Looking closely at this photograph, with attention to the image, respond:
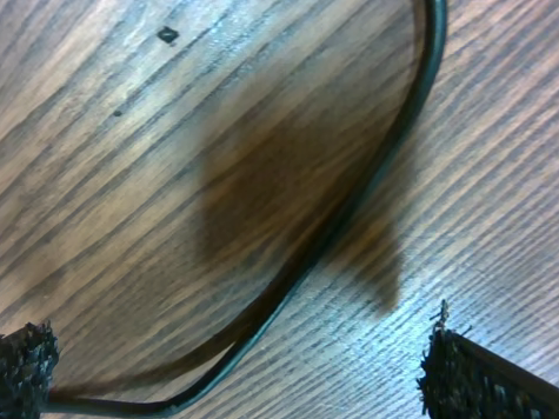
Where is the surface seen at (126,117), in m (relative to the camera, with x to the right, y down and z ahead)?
(-0.039, -0.024, 0.094)

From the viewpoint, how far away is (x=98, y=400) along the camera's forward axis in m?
0.12

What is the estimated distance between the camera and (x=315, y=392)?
12.0 centimetres

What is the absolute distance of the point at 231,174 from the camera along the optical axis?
0.328ft

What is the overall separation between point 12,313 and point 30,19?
8.3cm

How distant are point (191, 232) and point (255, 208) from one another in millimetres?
19

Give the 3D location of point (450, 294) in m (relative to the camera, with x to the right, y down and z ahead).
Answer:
(0.048, 0.024, 0.114)

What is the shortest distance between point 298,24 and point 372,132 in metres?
0.03

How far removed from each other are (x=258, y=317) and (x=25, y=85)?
0.09 meters

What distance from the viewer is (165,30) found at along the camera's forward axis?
8.9 centimetres

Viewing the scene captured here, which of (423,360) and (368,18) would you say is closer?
(368,18)

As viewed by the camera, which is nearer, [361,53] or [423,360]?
[361,53]

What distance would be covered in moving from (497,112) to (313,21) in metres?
0.05

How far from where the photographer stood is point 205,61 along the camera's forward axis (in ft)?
0.30

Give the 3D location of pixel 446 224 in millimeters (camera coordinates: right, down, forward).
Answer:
(45, 4, 108)

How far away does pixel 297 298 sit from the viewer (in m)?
0.11

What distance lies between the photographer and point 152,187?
3.93 inches

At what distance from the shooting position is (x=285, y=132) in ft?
0.32

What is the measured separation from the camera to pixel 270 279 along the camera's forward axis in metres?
0.11

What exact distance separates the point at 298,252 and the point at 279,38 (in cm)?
5.6
